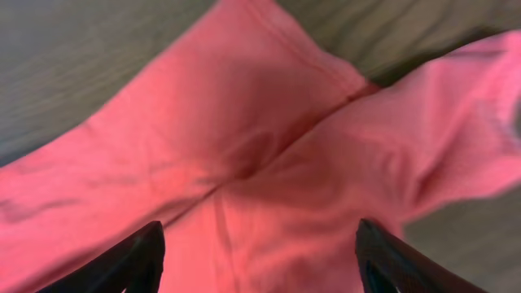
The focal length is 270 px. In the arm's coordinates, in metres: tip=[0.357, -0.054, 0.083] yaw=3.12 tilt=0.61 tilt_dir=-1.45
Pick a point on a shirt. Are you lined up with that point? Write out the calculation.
Shirt: pixel (245, 122)
Where the gripper would land if it went straight down: (271, 217)
Error right in the image ≈ -0.019 m
Error up in the image ≈ 0.069 m
Image right, in the arm's axes = (cos(yaw), sin(yaw)) = (cos(3.12), sin(3.12)) = (-1.000, 0.022)
Image up, in the arm's axes = (-sin(yaw), cos(yaw)) = (-0.022, -1.000)
Move = error right · image right + error up · image up = -0.019 · (-1.000, 0.022) + 0.069 · (-0.022, -1.000) = (0.017, -0.069) m
New position = tip + move = (0.357, -0.054) + (0.017, -0.069) = (0.374, -0.123) m
Distance to move = √(0.017² + (-0.069)²) = 0.071 m
Lined up (within 0.02 m)? 0.071 ≥ 0.02, so no
